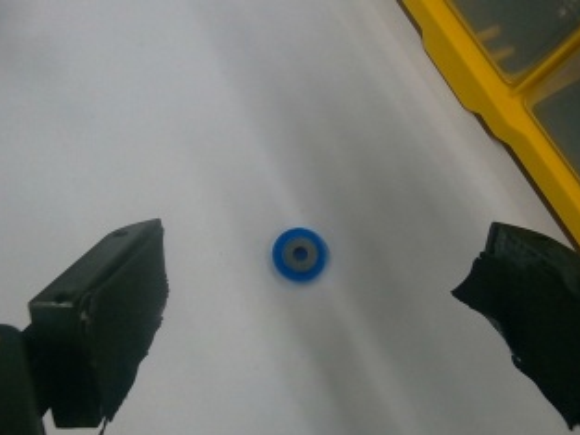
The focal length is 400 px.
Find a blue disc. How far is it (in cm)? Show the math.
Location: (299, 254)
Edge pixels: (273, 254), (327, 254)
Apparent span = 327 - 273 = 54 px
Physical span ~ 2.9 cm
Depth = focal length * physical span / apparent span = 400 * 2.9 / 54 = 21.5 cm
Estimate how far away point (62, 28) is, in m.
0.248
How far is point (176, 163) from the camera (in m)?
0.231
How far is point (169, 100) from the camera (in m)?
0.240
